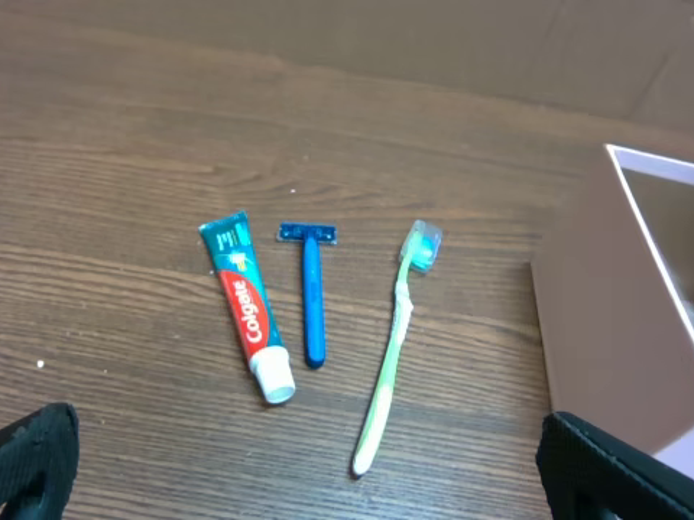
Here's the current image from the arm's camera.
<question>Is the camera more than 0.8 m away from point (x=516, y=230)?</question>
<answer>no</answer>
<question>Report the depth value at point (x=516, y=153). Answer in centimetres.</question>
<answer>Estimated at 49.1 cm.</answer>
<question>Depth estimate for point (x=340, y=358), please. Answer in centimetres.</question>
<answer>Approximately 27.1 cm.</answer>
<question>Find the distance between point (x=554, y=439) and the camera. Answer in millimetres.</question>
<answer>It's roughly 93 mm from the lens.</answer>
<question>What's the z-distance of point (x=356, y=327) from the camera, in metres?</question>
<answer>I'd say 0.291 m.</answer>
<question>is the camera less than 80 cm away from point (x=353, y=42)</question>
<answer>yes</answer>
